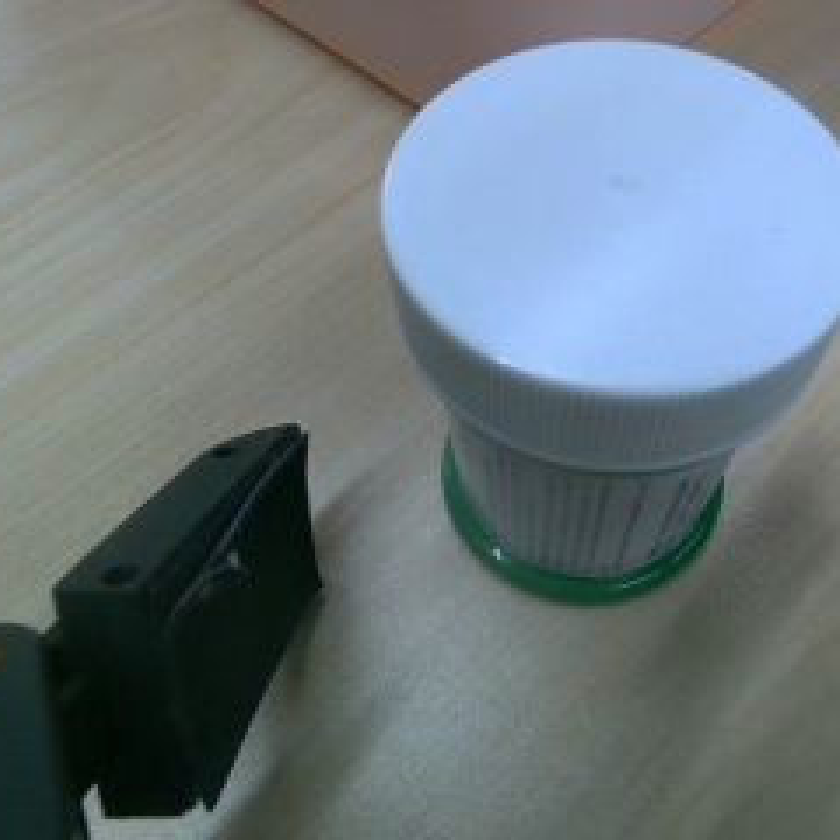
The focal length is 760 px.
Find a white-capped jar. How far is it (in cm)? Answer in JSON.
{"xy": [624, 295], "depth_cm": 5.7}
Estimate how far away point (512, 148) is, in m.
0.065
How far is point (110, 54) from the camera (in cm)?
15.4
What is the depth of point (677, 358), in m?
0.055
